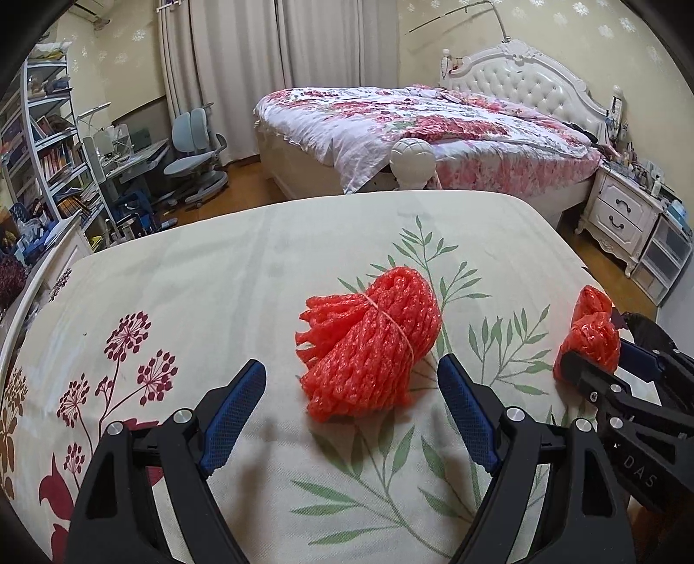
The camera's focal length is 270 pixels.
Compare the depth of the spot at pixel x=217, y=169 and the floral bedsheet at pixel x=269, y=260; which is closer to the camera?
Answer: floral bedsheet at pixel x=269, y=260
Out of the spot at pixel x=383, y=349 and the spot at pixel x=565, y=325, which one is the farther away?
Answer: spot at pixel x=565, y=325
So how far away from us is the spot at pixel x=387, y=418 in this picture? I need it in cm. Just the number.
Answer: 12.1
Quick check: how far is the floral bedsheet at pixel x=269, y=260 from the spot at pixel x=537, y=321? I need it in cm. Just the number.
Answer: 21.5
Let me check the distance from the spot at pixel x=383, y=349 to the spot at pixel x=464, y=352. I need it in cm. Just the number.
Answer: 7.0
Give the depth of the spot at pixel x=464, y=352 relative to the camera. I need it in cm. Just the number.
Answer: 14.4
